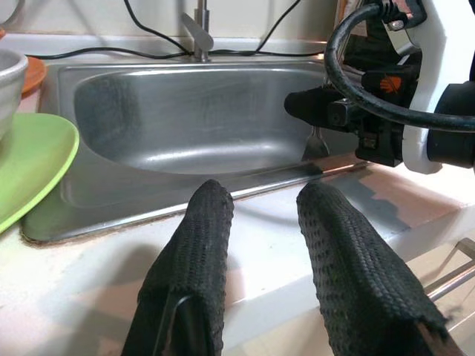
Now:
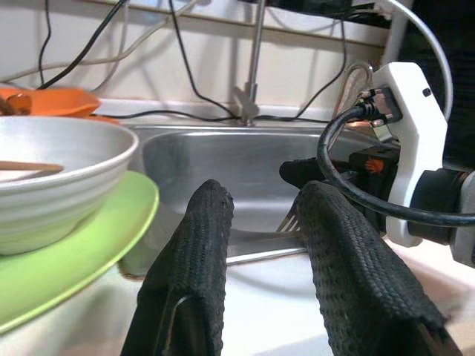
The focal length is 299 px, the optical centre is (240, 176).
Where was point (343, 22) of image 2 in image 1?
out of view
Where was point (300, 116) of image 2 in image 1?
[261, 49]
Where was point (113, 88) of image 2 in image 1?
[32, 20]
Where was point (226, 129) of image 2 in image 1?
[178, 66]
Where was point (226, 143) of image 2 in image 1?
[179, 83]
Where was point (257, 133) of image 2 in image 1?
[214, 70]
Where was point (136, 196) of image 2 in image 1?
[48, 143]
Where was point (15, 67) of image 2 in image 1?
out of view
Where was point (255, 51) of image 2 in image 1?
out of view
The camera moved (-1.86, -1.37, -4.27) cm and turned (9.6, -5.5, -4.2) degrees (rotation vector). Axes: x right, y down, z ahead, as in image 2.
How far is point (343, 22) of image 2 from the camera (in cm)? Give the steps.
Same point in image 1: out of view, so can't triangulate
Depth ≈ 66.7 cm
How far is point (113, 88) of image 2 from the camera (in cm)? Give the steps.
Same point in image 1: (32, 20)
Lens distortion: small
Without the rotation = (32, 20) rotated by (-9.6, 5.5, 4.2) degrees = (93, 74)
Parallax in x = 93 - 113 = -20 px
Pixels from centre = 93 - 240 = -147 px
Depth = (focal length · move right - pixels from centre · move ahead) / parallax = (299 · (-1.86) - (-147) · (-4.27)) / (-20) = (-556.14 - 627.69) / (-20) = -1183.83 / (-20) = 59.2 cm
